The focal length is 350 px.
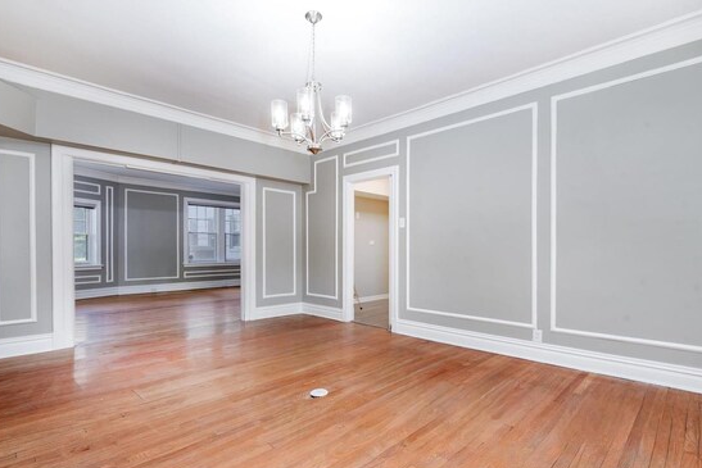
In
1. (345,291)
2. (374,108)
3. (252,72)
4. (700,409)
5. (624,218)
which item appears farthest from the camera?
(345,291)

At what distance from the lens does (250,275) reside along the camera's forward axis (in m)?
5.28

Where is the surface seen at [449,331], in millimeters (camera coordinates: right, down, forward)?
(1152, 1139, 4033)

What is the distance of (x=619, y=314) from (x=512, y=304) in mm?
877

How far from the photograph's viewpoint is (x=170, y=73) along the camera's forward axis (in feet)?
11.6

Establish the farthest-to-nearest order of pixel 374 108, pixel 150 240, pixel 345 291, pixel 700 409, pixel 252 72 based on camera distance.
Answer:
1. pixel 150 240
2. pixel 345 291
3. pixel 374 108
4. pixel 252 72
5. pixel 700 409

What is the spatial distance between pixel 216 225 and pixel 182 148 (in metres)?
5.61

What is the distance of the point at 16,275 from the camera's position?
3.56m

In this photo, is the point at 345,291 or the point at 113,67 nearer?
the point at 113,67

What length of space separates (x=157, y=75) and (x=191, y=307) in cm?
426

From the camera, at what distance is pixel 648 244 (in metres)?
2.84

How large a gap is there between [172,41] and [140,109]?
1.50 meters

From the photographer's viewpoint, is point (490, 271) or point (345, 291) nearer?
point (490, 271)

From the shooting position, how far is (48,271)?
12.2ft

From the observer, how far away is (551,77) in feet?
11.1

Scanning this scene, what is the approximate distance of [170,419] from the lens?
2.26 m

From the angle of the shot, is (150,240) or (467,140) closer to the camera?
(467,140)

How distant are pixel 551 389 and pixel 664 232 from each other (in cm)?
154

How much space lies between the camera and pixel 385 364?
3307 millimetres

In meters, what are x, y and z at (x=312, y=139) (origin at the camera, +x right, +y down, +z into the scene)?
(-0.33, -0.81, 3.04)

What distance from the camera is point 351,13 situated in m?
2.64

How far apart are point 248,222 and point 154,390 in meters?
2.94

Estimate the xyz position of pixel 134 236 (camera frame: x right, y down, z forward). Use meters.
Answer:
(-5.06, 0.07, 8.27)
